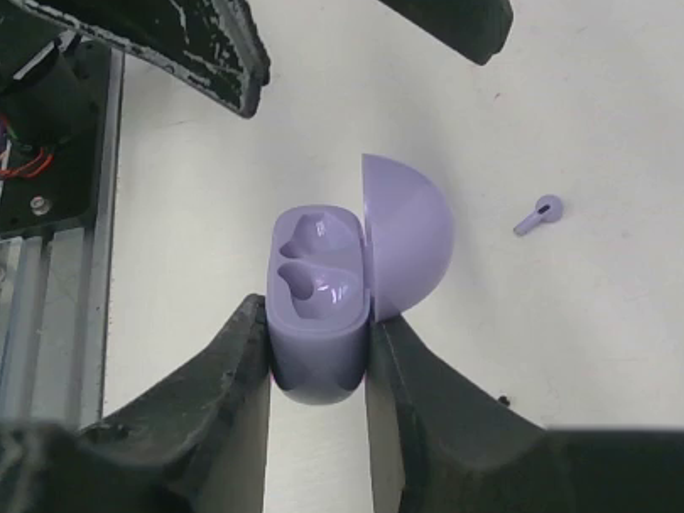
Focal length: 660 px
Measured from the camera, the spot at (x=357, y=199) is 415 mm away.
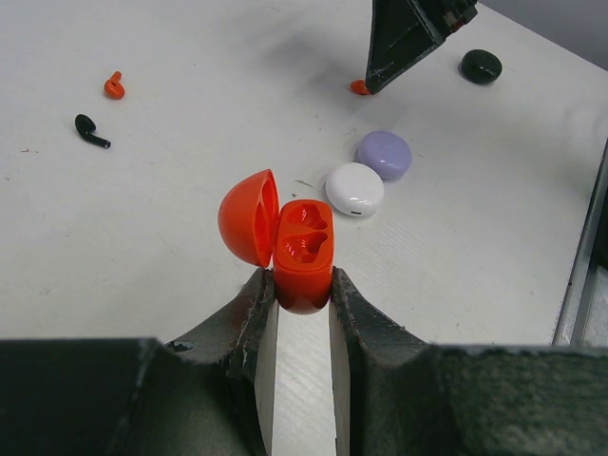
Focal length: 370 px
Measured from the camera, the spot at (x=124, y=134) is 308 mm away.
